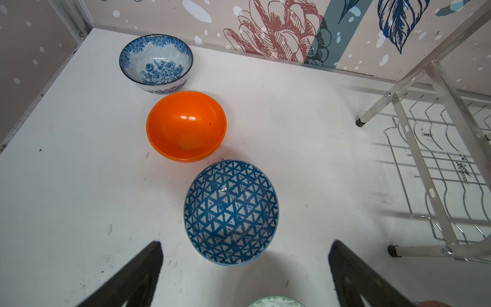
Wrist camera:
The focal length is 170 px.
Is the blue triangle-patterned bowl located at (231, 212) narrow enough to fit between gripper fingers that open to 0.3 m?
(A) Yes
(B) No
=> (A)
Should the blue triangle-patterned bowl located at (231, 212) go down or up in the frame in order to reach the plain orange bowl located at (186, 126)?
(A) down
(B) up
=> (B)
